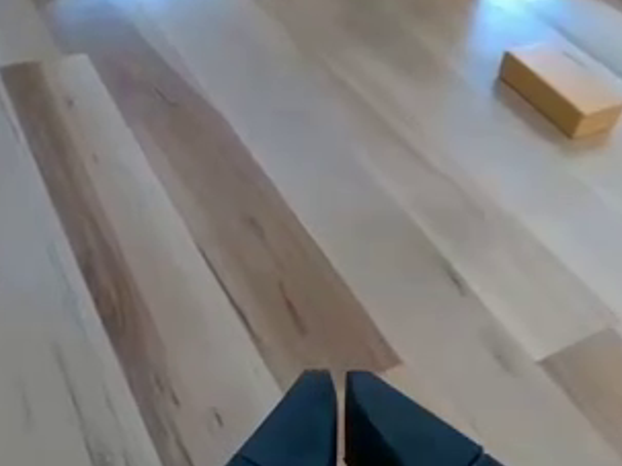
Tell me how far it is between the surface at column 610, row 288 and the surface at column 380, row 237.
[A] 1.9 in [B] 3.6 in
[B] 3.6 in
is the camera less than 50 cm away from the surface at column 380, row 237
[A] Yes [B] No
[A] Yes
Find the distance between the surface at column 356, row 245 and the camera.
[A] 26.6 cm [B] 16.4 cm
[A] 26.6 cm
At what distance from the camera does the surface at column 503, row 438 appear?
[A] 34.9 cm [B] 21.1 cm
[B] 21.1 cm
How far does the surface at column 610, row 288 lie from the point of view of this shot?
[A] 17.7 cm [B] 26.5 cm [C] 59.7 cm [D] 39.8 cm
[B] 26.5 cm
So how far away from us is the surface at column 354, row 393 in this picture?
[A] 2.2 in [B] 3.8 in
[B] 3.8 in
